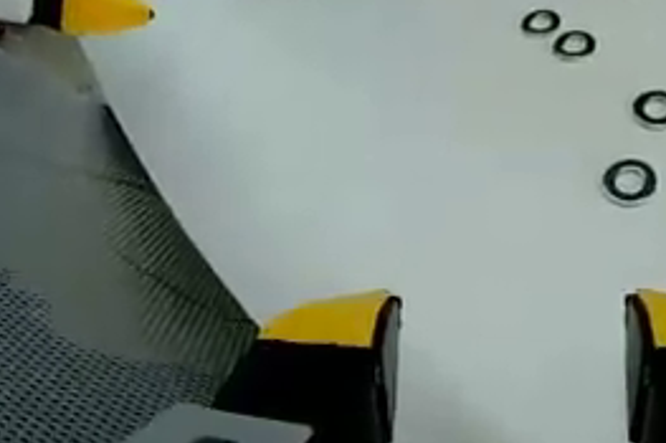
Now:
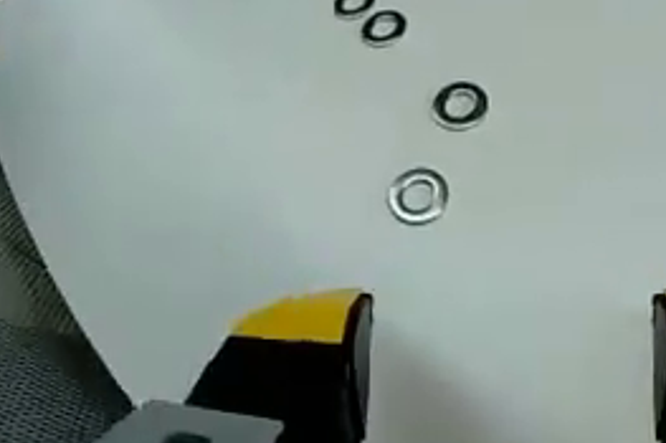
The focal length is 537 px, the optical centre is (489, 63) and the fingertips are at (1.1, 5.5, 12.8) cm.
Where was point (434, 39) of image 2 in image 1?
[621, 55]
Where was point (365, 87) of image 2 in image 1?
[562, 94]
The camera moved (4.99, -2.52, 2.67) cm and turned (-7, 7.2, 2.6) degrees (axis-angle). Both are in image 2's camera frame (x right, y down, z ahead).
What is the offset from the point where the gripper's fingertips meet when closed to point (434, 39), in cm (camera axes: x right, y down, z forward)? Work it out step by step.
Match in image 1: (621, 55)
Lens distortion: small
Without the rotation = (621, 55) rotated by (7, -7.2, -2.6) degrees = (550, -15)
Disparity in x = 550 − 434 = 116 px
Pixels from centre = 550 − 489 = 61 px
Depth = (focal length × move right − pixels from centre × move ahead) / disparity = (537 × 4.99 − 61 × 2.67) / 116 = (2679.63 − 162.87) / 116 = 2516.76 / 116 = 21.7 cm
Right of the camera = (x − centre x) × depth / focal length = (434 − 489) × 21.7 / 537 = -2.2 cm
Down from the camera = (y − centre y) × depth / focal length = (39 − 63) × 21.7 / 537 = -1.0 cm
From the fingertips = (right, down, depth) − fingertips = (-2.2, -1.0, 21.7) − (1.1, 5.5, 12.8) = (-3.3, -6.5, 8.9) cm
If I closed now, would that point be between the fingertips? no
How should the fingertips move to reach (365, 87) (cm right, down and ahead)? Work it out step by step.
Match in image 1: (562, 94)
Lens distortion: small
Without the rotation = (562, 94) rotated by (7, -7.2, -2.6) degrees = (494, 26)
Disparity in x = 494 − 365 = 129 px
Pixels from centre = 494 − 489 = 5 px
Depth = (focal length × move right − pixels from centre × move ahead) / disparity = (537 × 4.99 − 5 × 2.67) / 129 = (2679.63 − 13.35) / 129 = 2666.28 / 129 = 20.7 cm
Right of the camera = (x − centre x) × depth / focal length = (365 − 489) × 20.7 / 537 = -4.8 cm
Down from the camera = (y − centre y) × depth / focal length = (87 − 63) × 20.7 / 537 = 0.9 cm
From the fingertips = (right, down, depth) − fingertips = (-4.8, 0.9, 20.7) − (1.1, 5.5, 12.8) = (-5.9, -4.6, 7.9) cm
If I closed now, would that point be between the fingertips? no
